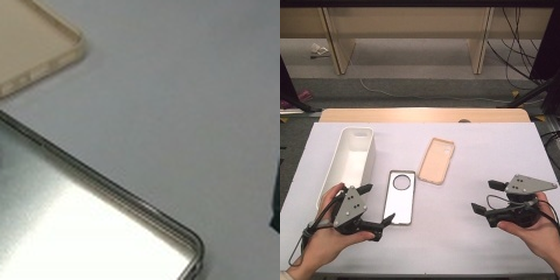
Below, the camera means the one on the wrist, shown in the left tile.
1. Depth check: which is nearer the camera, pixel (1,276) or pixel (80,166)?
pixel (1,276)
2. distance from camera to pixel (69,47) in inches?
11.7 in
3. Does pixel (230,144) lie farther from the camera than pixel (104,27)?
no
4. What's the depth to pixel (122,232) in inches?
8.7 in
